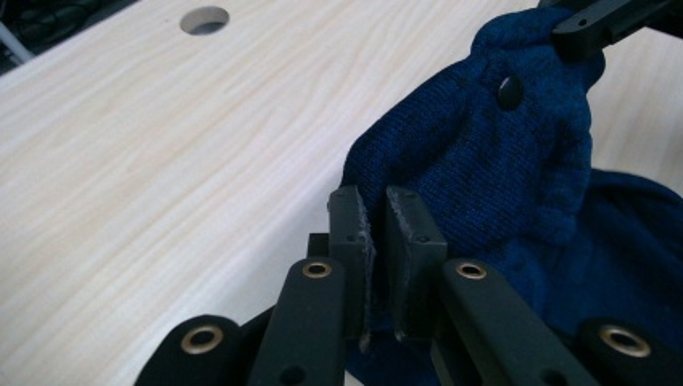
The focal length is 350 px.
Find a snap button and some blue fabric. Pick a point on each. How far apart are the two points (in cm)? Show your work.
Snap button: pixel (511, 90), depth ~ 10.8 cm
Blue fabric: pixel (492, 161), depth ~ 9.9 cm
Gap in the image plane ~ 2.5 cm
Depth gap = 10.8 - 9.9 = 0.9 cm
Straight-line distance = sqrt(gap in the image plane**2 + depth gap**2) = sqrt(2.5**2 + 0.9**2) = 2.7 cm
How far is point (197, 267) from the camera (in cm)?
22.0
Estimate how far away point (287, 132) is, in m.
0.28
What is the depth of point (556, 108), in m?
0.12
